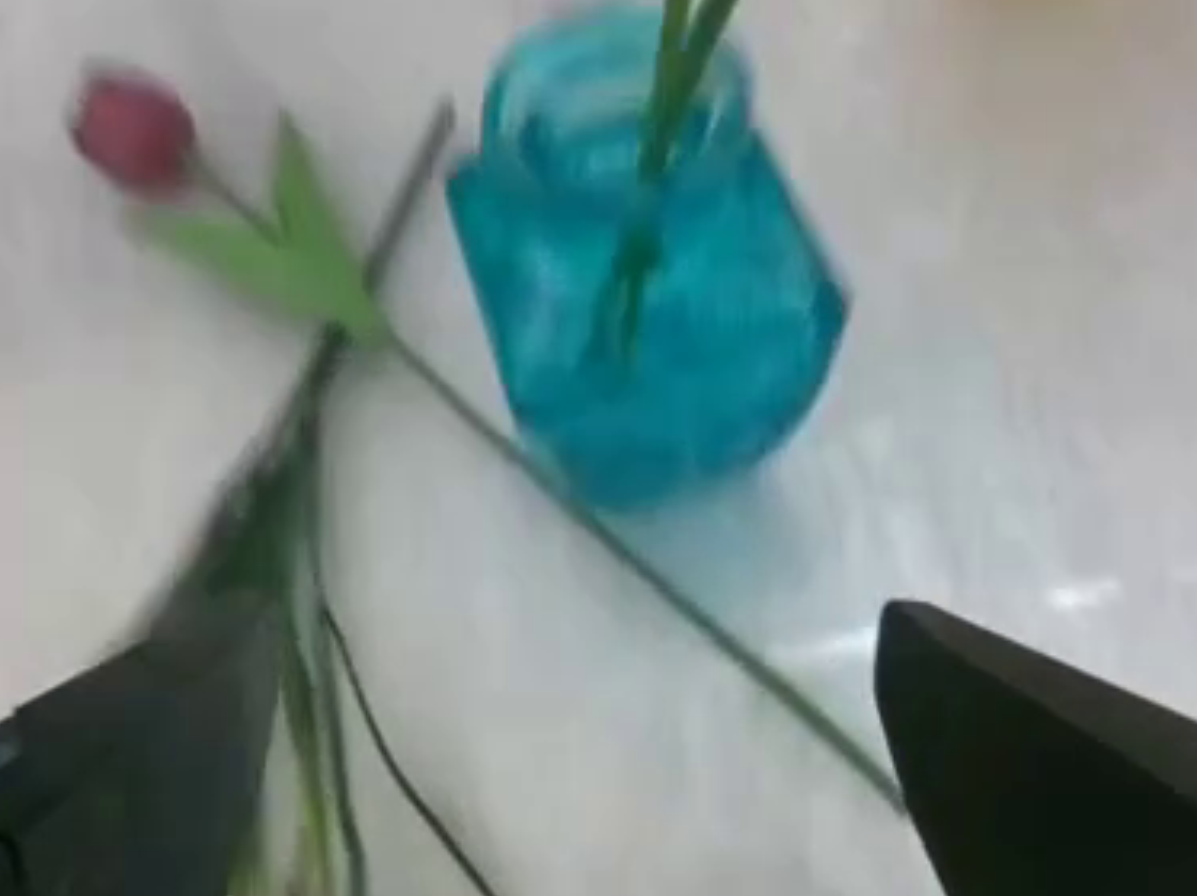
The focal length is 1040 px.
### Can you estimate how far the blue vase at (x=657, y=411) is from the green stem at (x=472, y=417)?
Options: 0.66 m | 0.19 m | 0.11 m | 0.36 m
0.11 m

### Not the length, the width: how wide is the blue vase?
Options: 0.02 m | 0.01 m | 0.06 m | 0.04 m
0.06 m

